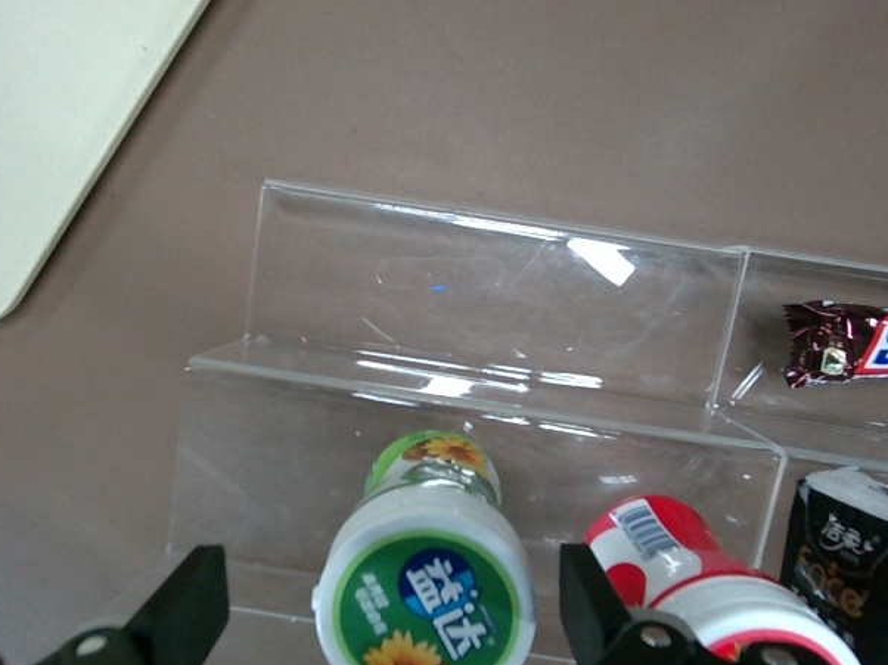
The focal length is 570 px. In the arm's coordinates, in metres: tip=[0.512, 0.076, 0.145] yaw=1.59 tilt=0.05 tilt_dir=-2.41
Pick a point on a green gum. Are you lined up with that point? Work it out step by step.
Green gum: pixel (424, 586)
Where the gripper would land: (398, 549)
Offset right in the image ≈ 0.008 m
Offset up in the image ≈ 0.000 m
Image right, in the arm's axes = (cos(yaw), sin(yaw)) = (cos(1.59), sin(1.59)) = (-0.019, 1.000)
Image up, in the arm's axes = (-sin(yaw), cos(yaw)) = (-1.000, -0.019)
Move = offset right × image right + offset up × image up = 0.008 × (-0.019, 1.000) + 0.000 × (-1.000, -0.019) = (0.000, 0.008) m
Goal = tip + move = (0.512, 0.076) + (0.000, 0.008) = (0.512, 0.084) m
Distance to move = √(0.000² + 0.008²) = 0.008 m
Lined up (within 0.02 m)? 0.008 < 0.02, so yes
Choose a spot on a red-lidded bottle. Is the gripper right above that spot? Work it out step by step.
Red-lidded bottle: pixel (691, 568)
Where the gripper would land: (398, 549)
Offset right in the image ≈ 0.082 m
Offset up in the image ≈ -0.011 m
Image right, in the arm's axes = (cos(yaw), sin(yaw)) = (cos(1.59), sin(1.59)) = (-0.019, 1.000)
Image up, in the arm's axes = (-sin(yaw), cos(yaw)) = (-1.000, -0.019)
Move = offset right × image right + offset up × image up = 0.082 × (-0.019, 1.000) + (-0.011) × (-1.000, -0.019) = (0.009, 0.082) m
Goal = tip + move = (0.512, 0.076) + (0.009, 0.082) = (0.521, 0.158) m
Distance to move = √(0.009² + 0.082²) = 0.082 m
Lined up (within 0.02 m)? 0.082 ≥ 0.02, so no
